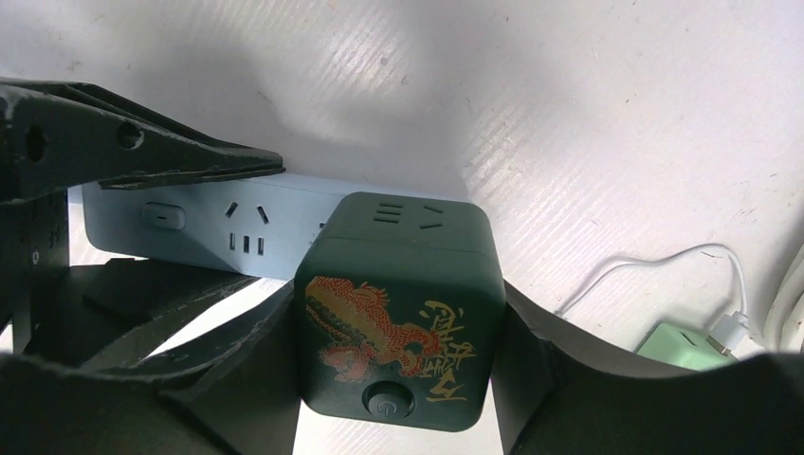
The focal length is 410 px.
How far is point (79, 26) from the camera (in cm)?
16.9
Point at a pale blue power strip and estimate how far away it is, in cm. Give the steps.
Pixel: (241, 227)
Edges: (257, 177), (257, 276)
Apparent span = 276 - 177 = 99 px
Actual span ≈ 4.3 cm
Distance = focal length × actual span / apparent span = 410 × 4.3 / 99 = 17.8 cm
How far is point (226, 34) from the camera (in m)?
0.170
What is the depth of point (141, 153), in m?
0.129
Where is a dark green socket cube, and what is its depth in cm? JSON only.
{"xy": [400, 289], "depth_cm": 10.2}
